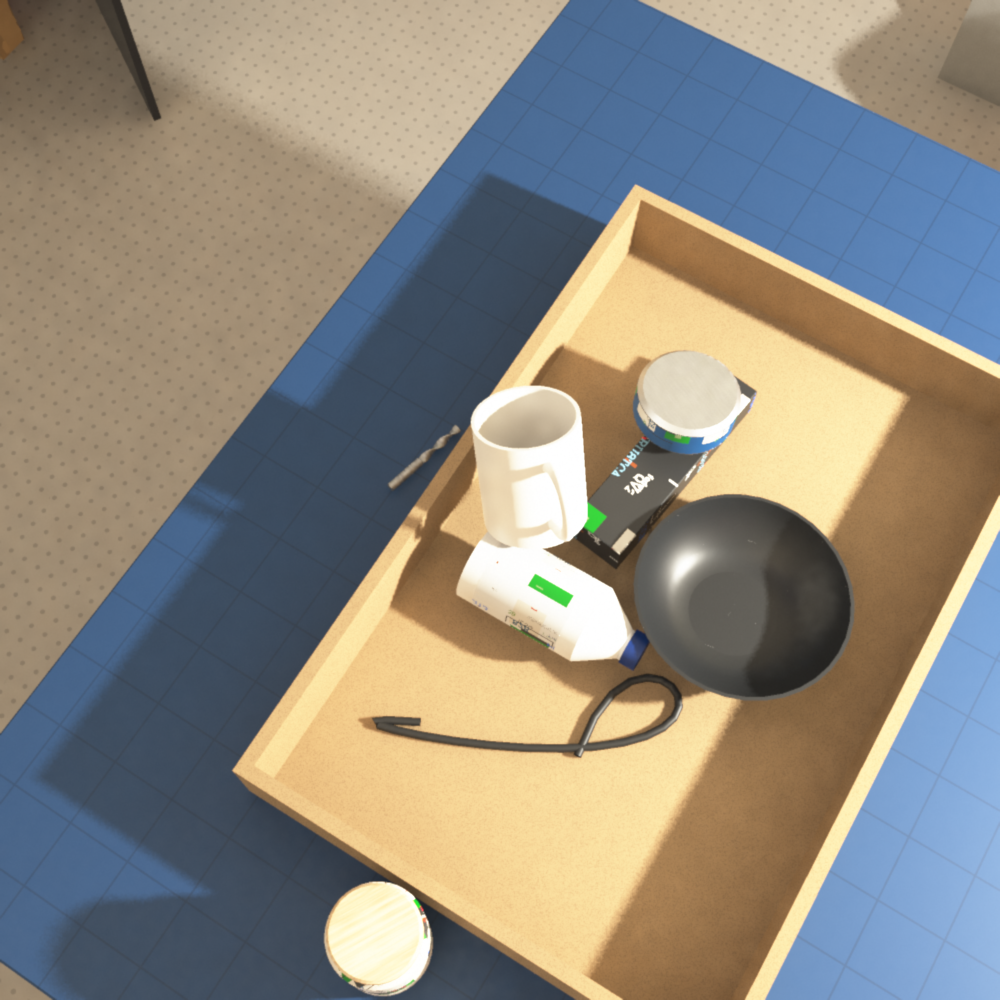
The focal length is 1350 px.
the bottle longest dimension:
153 millimetres
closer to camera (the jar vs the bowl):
the jar
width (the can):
83 millimetres
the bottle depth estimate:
1038 millimetres
